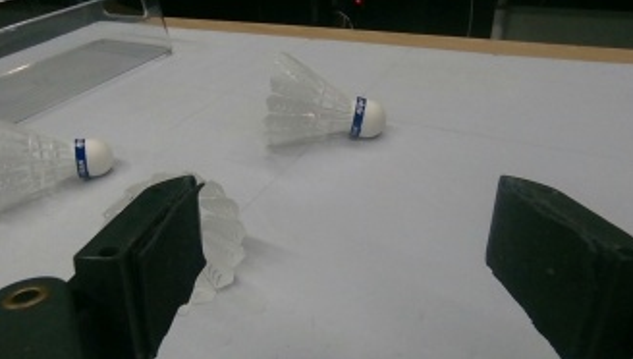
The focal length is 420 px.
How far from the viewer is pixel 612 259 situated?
6.5cm

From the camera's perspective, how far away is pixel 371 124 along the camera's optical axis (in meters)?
0.28

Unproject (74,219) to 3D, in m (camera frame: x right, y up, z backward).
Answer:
(-0.146, -0.024, -0.249)

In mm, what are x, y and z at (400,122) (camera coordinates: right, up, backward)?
(60, 41, -304)

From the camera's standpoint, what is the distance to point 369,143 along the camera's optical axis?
0.28m

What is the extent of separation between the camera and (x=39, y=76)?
0.37 metres

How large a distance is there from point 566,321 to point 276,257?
14.8 cm

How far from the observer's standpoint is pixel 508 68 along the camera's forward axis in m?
0.36

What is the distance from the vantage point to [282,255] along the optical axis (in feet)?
0.68

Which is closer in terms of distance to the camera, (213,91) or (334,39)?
(213,91)

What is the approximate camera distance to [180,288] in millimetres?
84

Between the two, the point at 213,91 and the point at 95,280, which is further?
the point at 213,91

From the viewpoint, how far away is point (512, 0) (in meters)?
1.44

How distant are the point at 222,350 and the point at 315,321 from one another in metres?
0.04

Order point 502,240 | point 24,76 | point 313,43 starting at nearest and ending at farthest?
1. point 502,240
2. point 24,76
3. point 313,43

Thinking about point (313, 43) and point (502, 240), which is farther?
point (313, 43)

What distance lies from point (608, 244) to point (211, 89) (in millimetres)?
363

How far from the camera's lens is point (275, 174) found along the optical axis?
0.27 m

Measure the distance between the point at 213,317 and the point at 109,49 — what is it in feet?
1.13

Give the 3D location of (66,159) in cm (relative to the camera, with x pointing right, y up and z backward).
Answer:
(-16.3, 1.3, -27.1)

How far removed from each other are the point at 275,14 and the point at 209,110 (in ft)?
4.85

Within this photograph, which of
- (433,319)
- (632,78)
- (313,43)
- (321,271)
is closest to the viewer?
(433,319)
